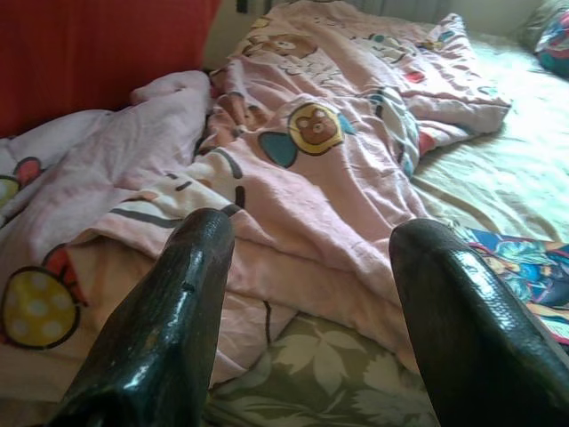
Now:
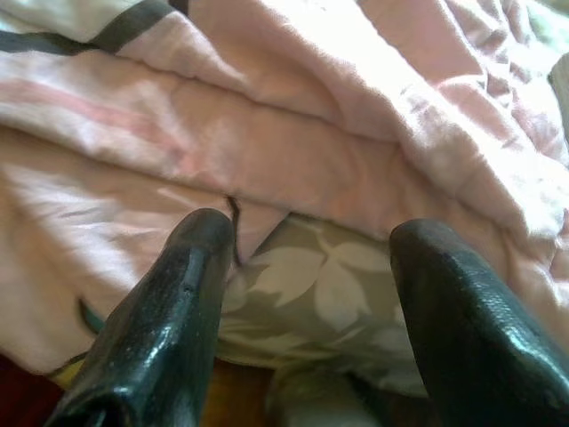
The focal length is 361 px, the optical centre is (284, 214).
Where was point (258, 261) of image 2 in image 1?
[279, 343]
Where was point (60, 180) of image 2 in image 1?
hidden
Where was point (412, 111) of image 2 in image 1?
[358, 255]
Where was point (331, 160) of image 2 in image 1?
[319, 281]
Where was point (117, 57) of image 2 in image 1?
hidden
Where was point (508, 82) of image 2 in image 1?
hidden
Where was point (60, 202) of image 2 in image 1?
hidden
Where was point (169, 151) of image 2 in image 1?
[236, 276]
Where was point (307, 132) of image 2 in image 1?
[306, 267]
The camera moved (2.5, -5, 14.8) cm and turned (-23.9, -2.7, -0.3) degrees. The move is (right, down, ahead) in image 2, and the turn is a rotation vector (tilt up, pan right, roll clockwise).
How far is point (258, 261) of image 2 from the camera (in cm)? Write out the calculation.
Match in image 1: (279, 343)
Lens distortion: small
Without the rotation = (279, 343) rotated by (23.9, 2.7, 0.3) degrees = (296, 187)
Disparity in y = 187 - 261 = -74 px
Pixels from centre = 187 - 214 = -27 px
Depth = (focal length * move down - pixels from centre * move ahead) / disparity = (361 * (-5) - (-27) * 14.8) / (-74) = (-1805 - (-399.6)) / (-74) = -1405.4 / (-74) = 19.0 cm
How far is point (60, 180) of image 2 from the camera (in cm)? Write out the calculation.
Match in image 1: hidden, so can't triangulate
Depth: about 15.1 cm
